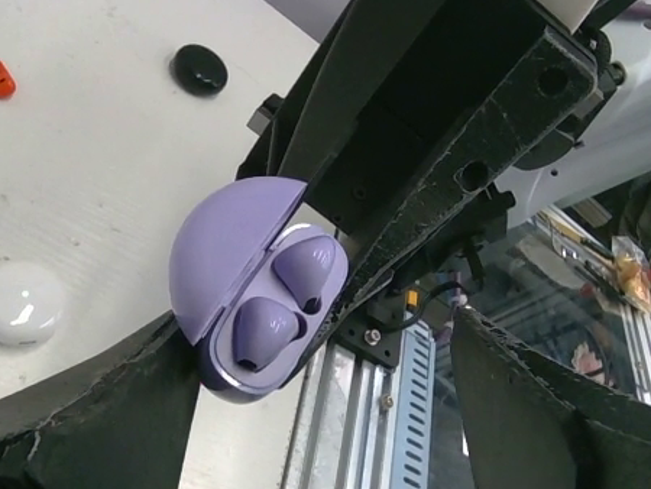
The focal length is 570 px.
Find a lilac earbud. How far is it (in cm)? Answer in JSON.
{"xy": [303, 266], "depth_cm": 13.1}
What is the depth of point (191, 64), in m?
0.486
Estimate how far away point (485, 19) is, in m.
0.163
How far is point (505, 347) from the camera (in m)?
0.111
